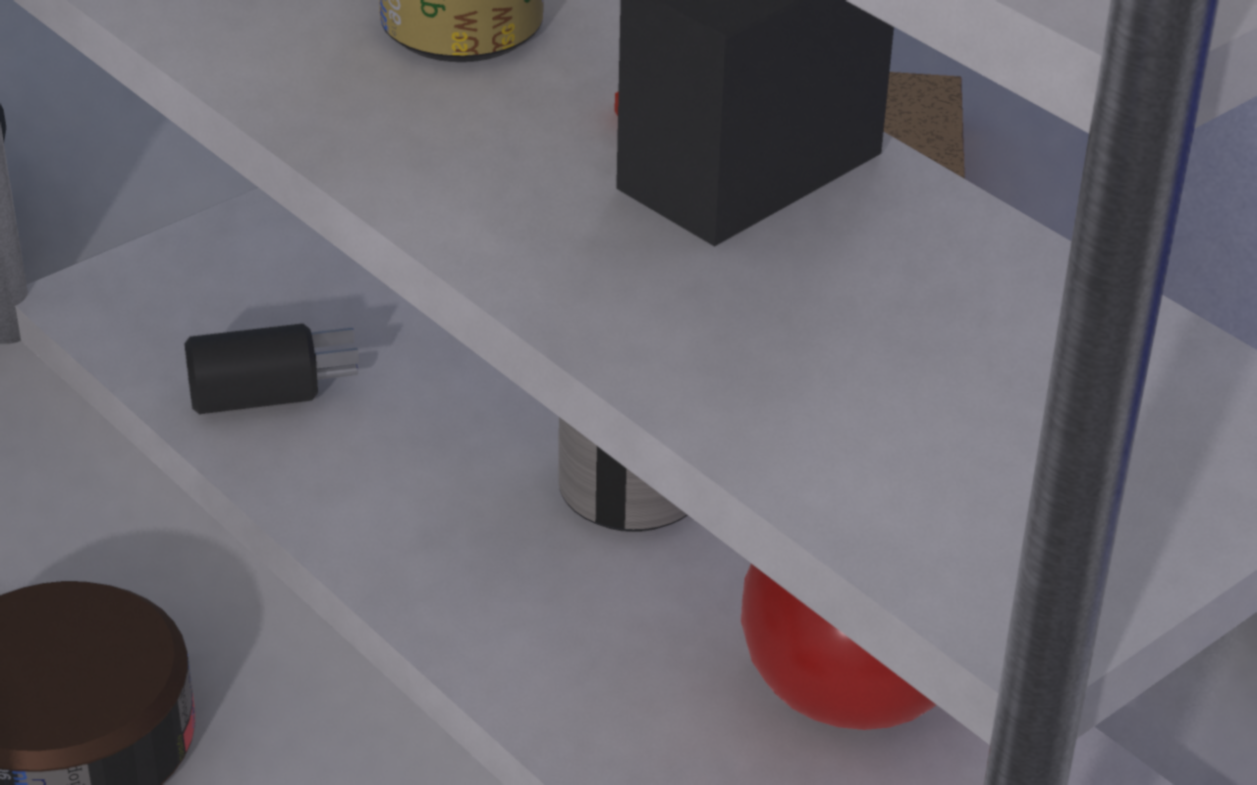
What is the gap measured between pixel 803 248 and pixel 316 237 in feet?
1.134

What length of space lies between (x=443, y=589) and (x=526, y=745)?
0.258ft

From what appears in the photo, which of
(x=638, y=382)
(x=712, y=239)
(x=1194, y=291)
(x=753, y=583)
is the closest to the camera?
(x=638, y=382)

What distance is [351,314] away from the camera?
3.160 feet

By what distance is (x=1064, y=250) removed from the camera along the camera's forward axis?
710 millimetres

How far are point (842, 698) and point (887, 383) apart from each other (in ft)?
0.452

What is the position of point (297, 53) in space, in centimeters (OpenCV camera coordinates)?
(-10.6, -10.9, 78.8)

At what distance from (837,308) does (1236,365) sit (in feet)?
0.361

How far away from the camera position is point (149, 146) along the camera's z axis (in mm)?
1086

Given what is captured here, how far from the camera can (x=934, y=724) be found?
796mm

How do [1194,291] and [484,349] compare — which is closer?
[484,349]

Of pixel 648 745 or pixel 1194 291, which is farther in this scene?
pixel 1194 291

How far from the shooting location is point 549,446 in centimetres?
90.2

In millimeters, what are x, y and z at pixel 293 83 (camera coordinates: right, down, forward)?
(-106, -97, 773)

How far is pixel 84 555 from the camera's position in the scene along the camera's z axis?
2.873ft

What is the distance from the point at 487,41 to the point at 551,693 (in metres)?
0.212

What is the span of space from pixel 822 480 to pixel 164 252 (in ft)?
1.454

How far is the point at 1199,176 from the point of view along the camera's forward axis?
1.085m

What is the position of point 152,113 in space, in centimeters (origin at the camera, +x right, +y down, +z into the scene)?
(-21.5, -12.6, 110.8)

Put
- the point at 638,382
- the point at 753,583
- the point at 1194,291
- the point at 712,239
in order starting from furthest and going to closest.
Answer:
the point at 1194,291 > the point at 753,583 > the point at 712,239 > the point at 638,382

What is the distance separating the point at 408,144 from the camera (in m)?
0.747

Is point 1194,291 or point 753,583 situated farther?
point 1194,291

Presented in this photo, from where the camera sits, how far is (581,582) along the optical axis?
2.772 ft
